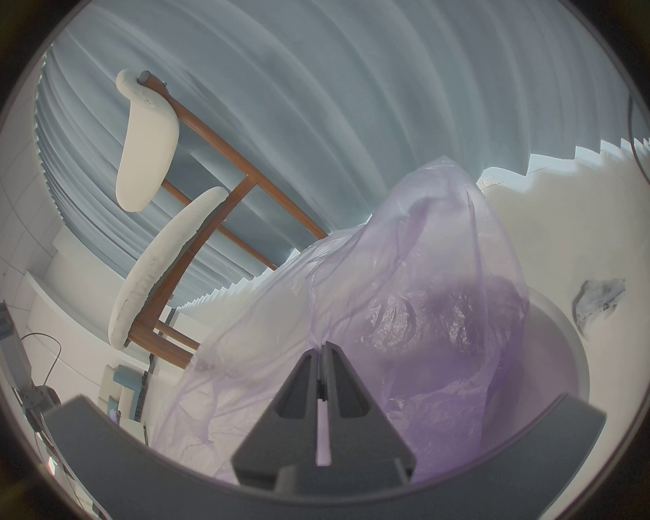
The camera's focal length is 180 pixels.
[request] How far away does the spot at pixel <321, 133> sit from the point where this was shot?
[reply] 33.1 centimetres
[request] which one closer to camera, the spot at pixel <285, 238> or the spot at pixel <376, 139>?
[reply] the spot at pixel <376, 139>
[request] Tell me the distance from the viewpoint to the spot at pixel <342, 220>.
[reply] 55.0 centimetres
[request] The spot at pixel <212, 270> or the spot at pixel <250, 179>: which one is nearer the camera?
[reply] the spot at pixel <250, 179>
